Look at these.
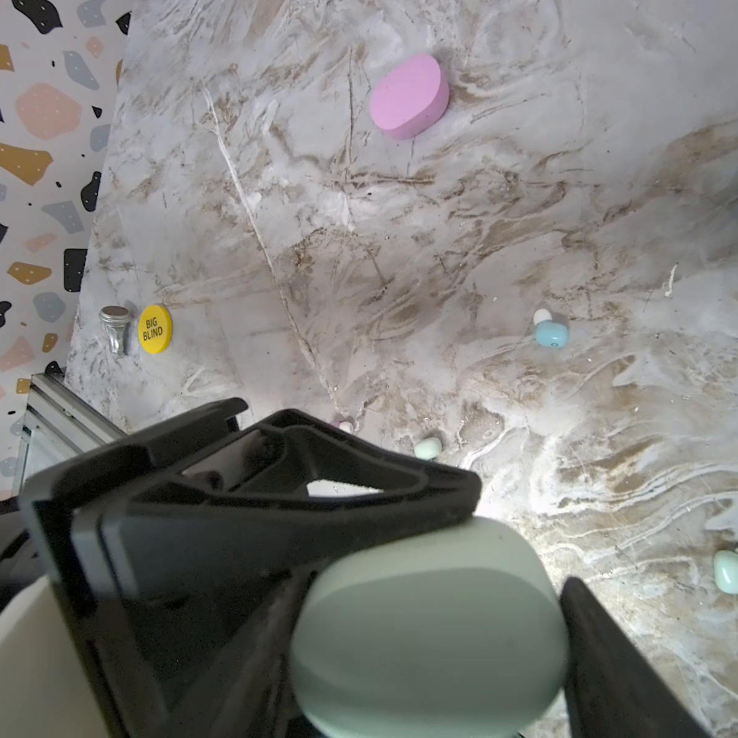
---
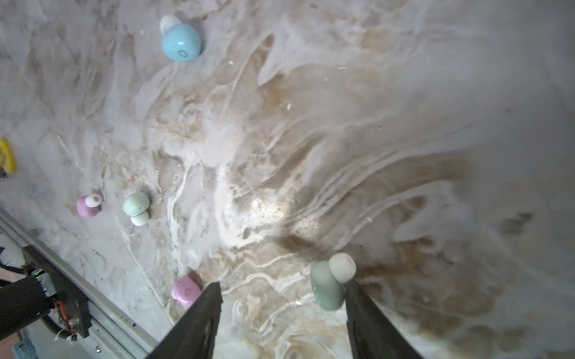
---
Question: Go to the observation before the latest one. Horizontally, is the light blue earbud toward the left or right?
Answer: right

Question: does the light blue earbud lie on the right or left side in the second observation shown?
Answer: left

